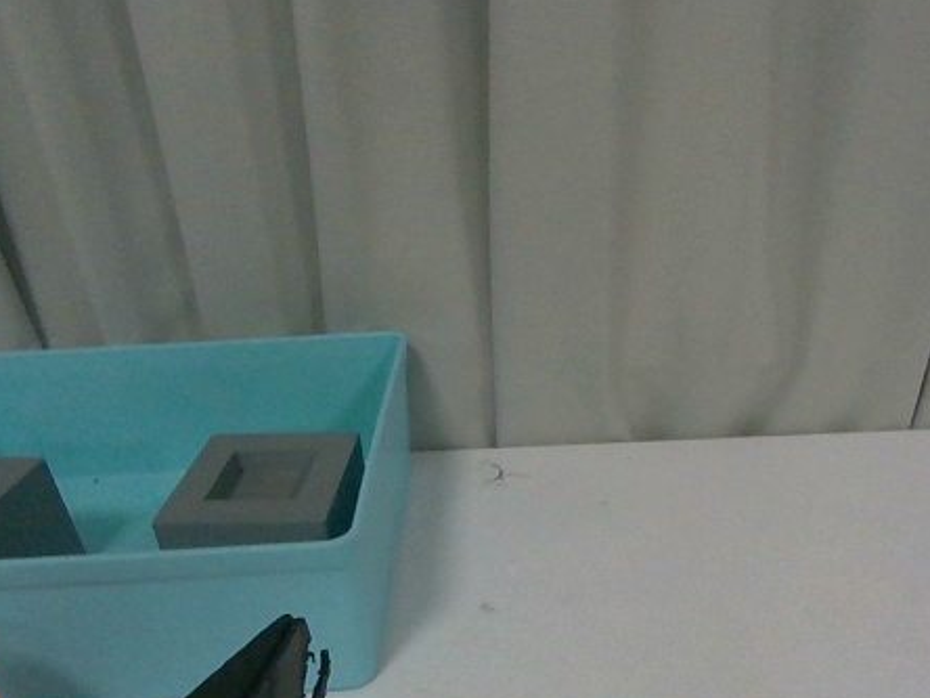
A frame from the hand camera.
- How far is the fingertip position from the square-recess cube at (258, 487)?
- 0.402 m
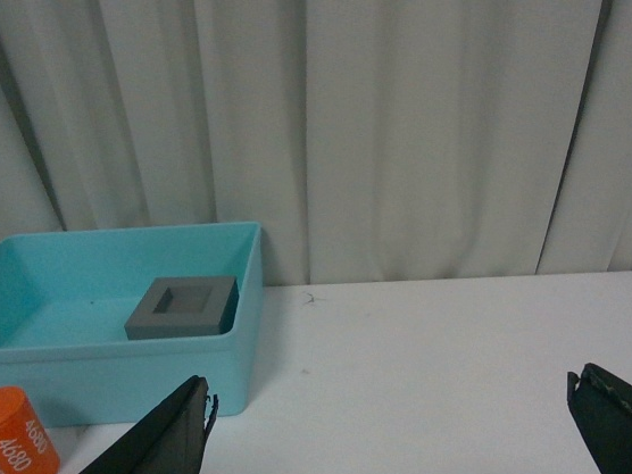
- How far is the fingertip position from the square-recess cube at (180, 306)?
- 0.400 m
